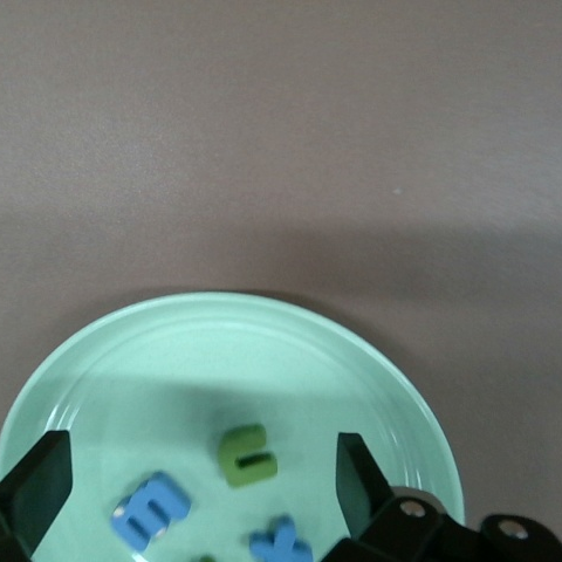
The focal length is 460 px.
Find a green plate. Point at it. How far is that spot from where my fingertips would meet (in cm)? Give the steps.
Where the fingertips would meet: at (203, 457), depth ≈ 16.4 cm
Green plate: at (146, 386), depth ≈ 20.8 cm
Ahead = object depth - fingertip depth = 20.8 - 16.4 = 4.4 cm
Right of the fingertips ≈ -2.9 cm
Down from the fingertips ≈ -1.6 cm
Straight-line distance = √(ahead² + right² + down²) = √(4.4² + (-2.9)² + (-1.6)²) = 5.5 cm
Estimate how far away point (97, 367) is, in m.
0.204
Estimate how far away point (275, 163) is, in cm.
19.2
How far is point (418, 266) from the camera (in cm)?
19.4
